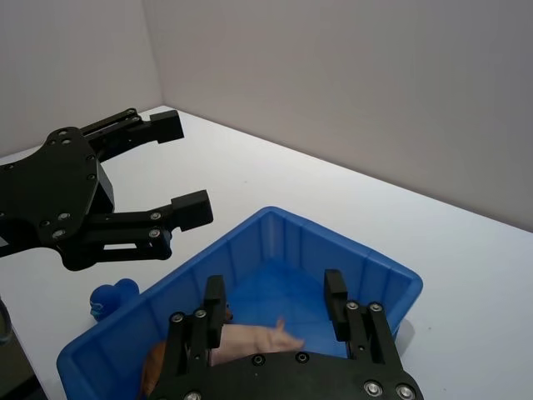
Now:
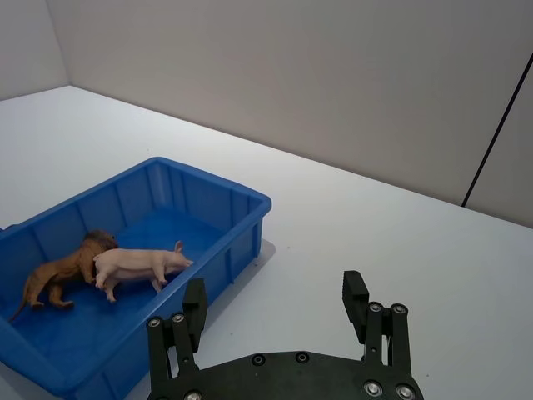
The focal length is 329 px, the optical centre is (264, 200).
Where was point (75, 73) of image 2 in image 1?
[171, 94]
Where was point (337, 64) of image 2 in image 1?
[488, 90]
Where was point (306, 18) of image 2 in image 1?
[450, 35]
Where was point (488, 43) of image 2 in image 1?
out of view
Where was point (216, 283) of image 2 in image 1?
hidden
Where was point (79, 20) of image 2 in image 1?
[178, 43]
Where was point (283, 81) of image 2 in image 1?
[408, 108]
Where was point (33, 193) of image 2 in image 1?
hidden
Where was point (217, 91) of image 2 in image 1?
[323, 116]
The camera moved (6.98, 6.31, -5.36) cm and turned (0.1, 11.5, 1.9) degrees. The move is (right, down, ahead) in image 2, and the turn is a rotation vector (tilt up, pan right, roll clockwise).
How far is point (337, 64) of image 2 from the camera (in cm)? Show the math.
Match in image 1: (488, 90)
Lens distortion: small
Without the rotation = (488, 90) rotated by (-0.1, -11.5, -1.9) degrees = (399, 96)
Parallax in x = 399 - 337 = 62 px
Pixels from centre = 399 - 264 = 135 px
Depth = (focal length * move right - pixels from centre * move ahead) / parallax = (329 * 6.98 - 135 * (-5.36)) / 62 = (2296.42 - (-723.6)) / 62 = 3020.02 / 62 = 48.7 cm
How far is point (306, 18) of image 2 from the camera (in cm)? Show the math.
Match in image 1: (450, 35)
Lens distortion: small
Without the rotation = (450, 35) rotated by (-0.1, -11.5, -1.9) degrees = (366, 45)
Parallax in x = 366 - 306 = 60 px
Pixels from centre = 366 - 264 = 102 px
Depth = (focal length * move right - pixels from centre * move ahead) / parallax = (329 * 6.98 - 102 * (-5.36)) / 60 = (2296.42 - (-546.72)) / 60 = 2843.14 / 60 = 47.4 cm
